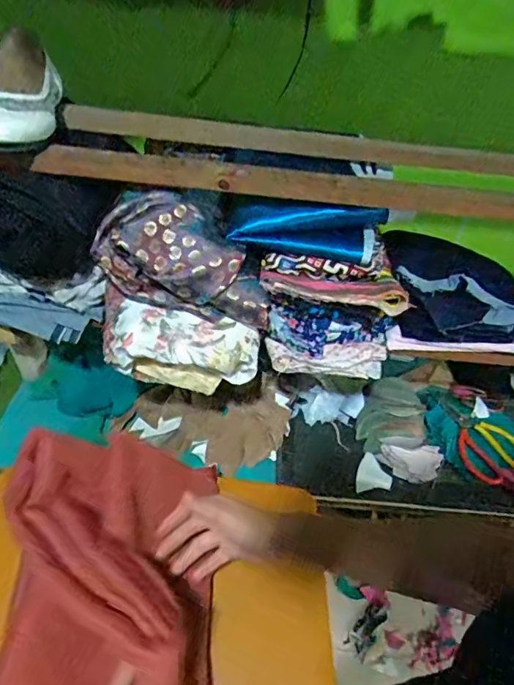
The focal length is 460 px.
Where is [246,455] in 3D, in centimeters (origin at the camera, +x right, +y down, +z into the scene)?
(-1.9, 20.3, 82.7)

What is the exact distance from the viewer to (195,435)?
852 millimetres

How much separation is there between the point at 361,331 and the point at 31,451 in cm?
45.3

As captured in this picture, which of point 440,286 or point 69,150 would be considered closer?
point 69,150

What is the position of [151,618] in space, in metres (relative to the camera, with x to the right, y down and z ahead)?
(-0.080, 0.209, 0.348)

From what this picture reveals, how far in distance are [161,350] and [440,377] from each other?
67.5cm

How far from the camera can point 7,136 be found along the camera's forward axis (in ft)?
1.619

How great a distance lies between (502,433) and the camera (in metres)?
0.880

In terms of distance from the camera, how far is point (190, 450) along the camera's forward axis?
32.81 inches

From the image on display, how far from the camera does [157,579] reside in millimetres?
385

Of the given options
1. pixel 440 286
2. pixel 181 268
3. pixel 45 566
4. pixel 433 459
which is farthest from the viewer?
pixel 433 459

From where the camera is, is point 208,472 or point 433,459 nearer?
point 208,472

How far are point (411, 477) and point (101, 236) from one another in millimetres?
634

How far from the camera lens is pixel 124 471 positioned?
0.542m

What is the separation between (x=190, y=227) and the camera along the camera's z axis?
1.862 feet

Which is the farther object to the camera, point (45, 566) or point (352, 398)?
point (352, 398)

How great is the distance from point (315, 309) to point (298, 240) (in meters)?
0.094

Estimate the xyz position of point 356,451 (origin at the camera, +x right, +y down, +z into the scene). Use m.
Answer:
(0.182, 0.198, 0.837)

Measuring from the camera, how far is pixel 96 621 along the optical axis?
0.348 metres

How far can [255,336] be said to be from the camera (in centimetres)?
63.7

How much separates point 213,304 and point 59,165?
247mm

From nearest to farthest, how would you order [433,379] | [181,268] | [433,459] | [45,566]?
[45,566] < [181,268] < [433,459] < [433,379]

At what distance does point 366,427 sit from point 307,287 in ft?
1.202
